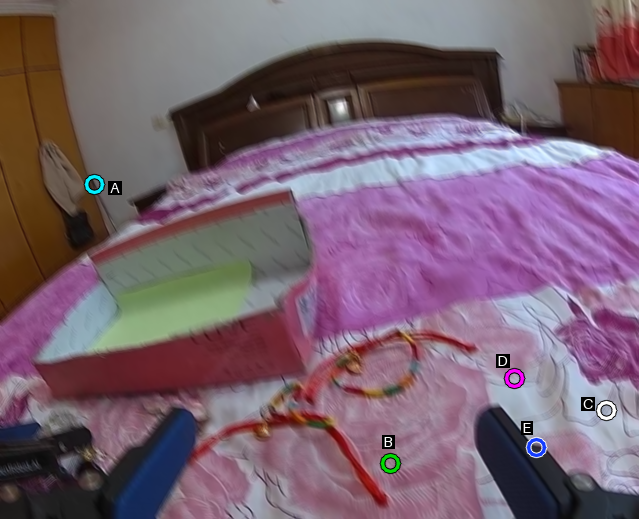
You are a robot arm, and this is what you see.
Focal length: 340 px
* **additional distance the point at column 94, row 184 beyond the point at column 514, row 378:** 79 inches
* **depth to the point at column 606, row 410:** 5 inches
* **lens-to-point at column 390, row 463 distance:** 5 inches
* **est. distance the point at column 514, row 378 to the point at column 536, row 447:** 4 inches
